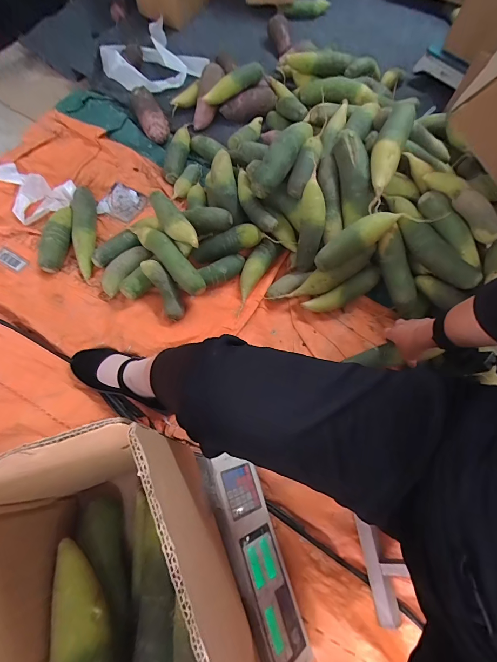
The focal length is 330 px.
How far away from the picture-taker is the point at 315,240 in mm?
759

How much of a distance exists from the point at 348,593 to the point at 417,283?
2.087 feet

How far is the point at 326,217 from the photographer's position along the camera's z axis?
778mm

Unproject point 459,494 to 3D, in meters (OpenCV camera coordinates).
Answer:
(0.184, 0.142, 0.289)

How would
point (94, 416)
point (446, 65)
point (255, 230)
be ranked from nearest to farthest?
point (94, 416) → point (255, 230) → point (446, 65)

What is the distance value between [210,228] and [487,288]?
1.969 ft

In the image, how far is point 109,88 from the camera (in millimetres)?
1136

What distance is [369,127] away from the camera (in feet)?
2.66

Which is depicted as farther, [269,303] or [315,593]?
[269,303]

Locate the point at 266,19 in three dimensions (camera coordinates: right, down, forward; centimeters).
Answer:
(6.5, -115.7, 123.5)

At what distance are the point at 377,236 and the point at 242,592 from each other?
70.1 centimetres

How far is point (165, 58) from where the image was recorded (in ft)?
3.89

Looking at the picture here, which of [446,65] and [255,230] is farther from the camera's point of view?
[446,65]

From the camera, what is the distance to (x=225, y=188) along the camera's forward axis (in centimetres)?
83.9

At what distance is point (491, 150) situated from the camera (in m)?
0.56

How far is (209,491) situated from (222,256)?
530 millimetres

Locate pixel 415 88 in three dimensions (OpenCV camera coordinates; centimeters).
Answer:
(55.6, -80.5, 110.7)

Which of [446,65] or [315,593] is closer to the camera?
[315,593]

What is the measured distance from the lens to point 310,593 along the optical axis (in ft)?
1.85

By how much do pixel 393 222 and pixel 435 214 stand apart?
0.09 metres

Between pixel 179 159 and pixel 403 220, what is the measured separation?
2.171 feet

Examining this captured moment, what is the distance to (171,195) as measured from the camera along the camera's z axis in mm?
946

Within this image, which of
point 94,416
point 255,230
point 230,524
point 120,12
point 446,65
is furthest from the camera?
point 120,12
